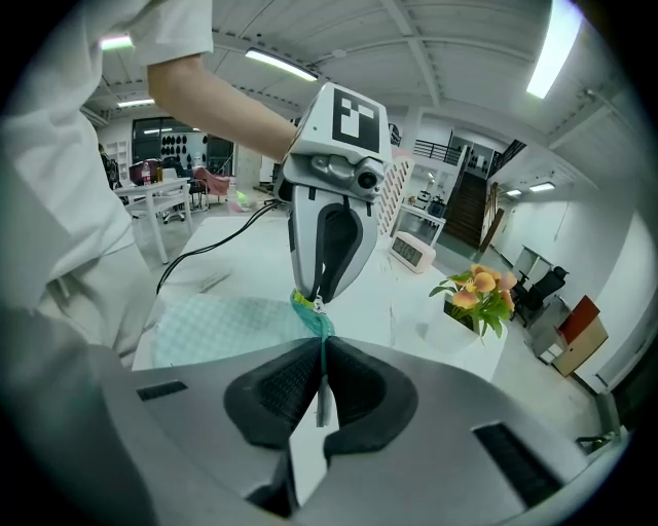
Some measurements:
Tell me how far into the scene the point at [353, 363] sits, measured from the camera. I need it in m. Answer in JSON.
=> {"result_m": 0.073}
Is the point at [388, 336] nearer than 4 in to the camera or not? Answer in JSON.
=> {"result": false}
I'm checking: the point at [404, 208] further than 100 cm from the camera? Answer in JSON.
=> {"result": true}
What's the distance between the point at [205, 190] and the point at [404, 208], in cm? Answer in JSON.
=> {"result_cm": 374.0}
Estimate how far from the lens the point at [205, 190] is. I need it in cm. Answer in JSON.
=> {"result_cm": 248.4}
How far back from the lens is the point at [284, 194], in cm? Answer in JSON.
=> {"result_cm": 16.7}
